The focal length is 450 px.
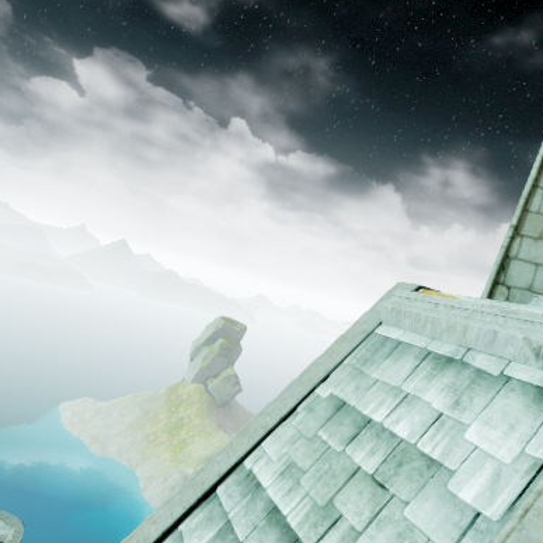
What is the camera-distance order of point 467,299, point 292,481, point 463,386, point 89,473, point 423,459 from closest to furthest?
point 423,459 < point 463,386 < point 292,481 < point 467,299 < point 89,473

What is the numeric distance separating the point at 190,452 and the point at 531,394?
77098 millimetres

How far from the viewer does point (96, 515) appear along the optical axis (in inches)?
2574

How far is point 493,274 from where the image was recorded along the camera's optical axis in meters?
6.22

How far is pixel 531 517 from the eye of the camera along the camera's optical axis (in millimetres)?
2924

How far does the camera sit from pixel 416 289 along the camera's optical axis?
21.9ft

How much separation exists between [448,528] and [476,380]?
1592 mm

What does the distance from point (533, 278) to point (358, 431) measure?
345 cm

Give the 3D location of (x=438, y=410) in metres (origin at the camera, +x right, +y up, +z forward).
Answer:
(1.76, -1.46, 4.40)

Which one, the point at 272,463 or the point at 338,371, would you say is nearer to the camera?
the point at 272,463

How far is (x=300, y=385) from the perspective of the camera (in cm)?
643

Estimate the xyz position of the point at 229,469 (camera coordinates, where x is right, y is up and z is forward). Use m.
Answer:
(-0.52, -2.63, 5.83)

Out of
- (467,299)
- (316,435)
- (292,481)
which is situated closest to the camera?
(292,481)

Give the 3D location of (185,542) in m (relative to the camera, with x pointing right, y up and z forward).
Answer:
(-0.99, -3.25, 5.28)

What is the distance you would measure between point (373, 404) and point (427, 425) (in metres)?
0.89

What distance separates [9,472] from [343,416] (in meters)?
85.6

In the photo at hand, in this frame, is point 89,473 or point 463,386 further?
point 89,473

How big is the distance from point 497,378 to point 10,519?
37.6 metres

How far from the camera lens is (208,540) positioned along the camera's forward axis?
5.05 m

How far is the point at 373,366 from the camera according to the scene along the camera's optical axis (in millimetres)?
5759

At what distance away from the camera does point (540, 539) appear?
276cm

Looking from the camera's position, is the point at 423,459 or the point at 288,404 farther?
the point at 288,404

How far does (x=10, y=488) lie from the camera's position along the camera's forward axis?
71.0 meters
